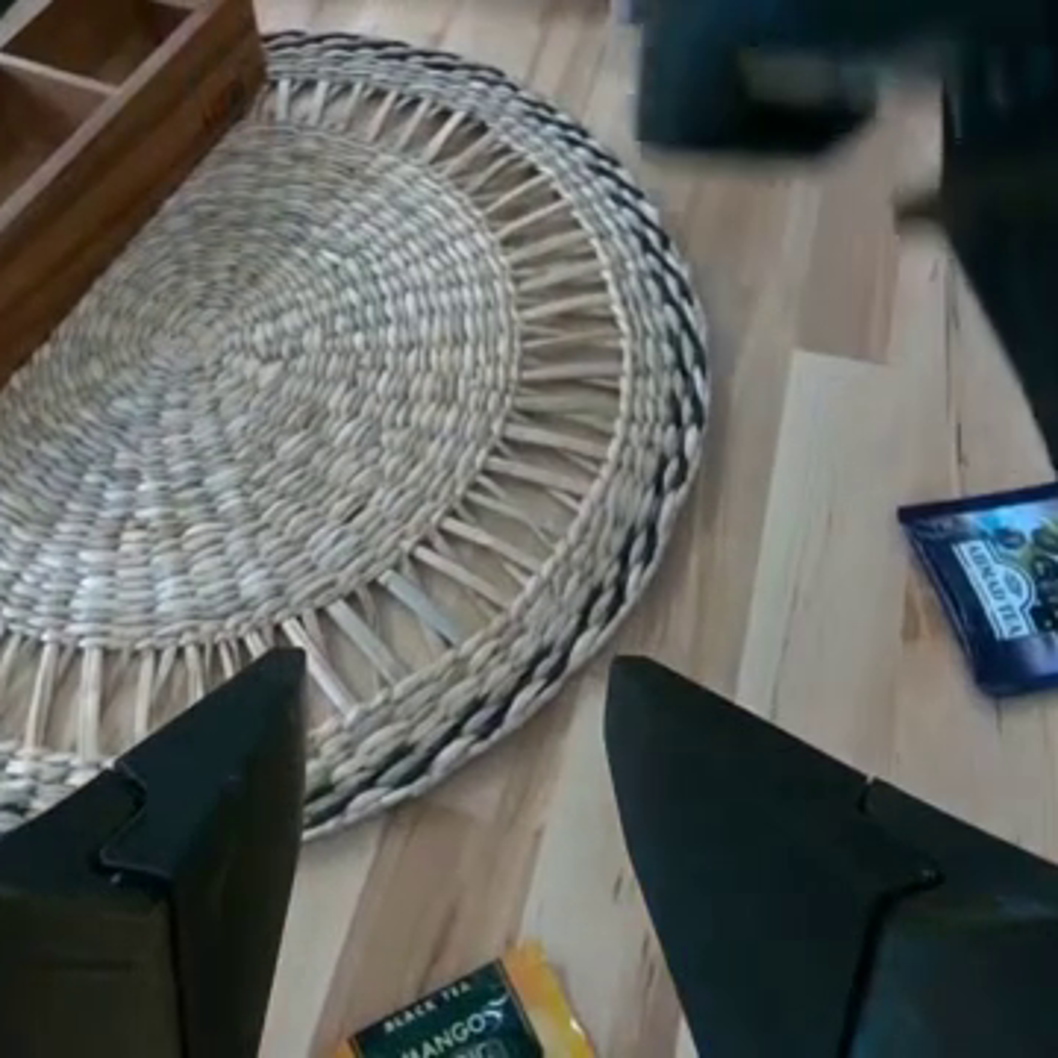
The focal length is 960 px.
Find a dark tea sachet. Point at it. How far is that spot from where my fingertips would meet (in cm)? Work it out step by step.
Where the fingertips would meet: at (476, 703), depth ≈ 11.0 cm
Dark tea sachet: at (991, 542), depth ≈ 29.3 cm
Forward = object depth - fingertip depth = 29.3 - 11.0 = 18.3 cm
Right of the fingertips ≈ 17.7 cm
Down from the fingertips ≈ -1.8 cm
Straight-line distance = √(forward² + right² + down²) = √(18.3² + 17.7² + (-1.8)²) = 25.5 cm
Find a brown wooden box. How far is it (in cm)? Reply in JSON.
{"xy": [66, 130], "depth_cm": 37.9}
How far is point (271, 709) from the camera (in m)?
0.086
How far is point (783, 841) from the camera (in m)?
0.069
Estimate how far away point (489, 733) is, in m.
0.276
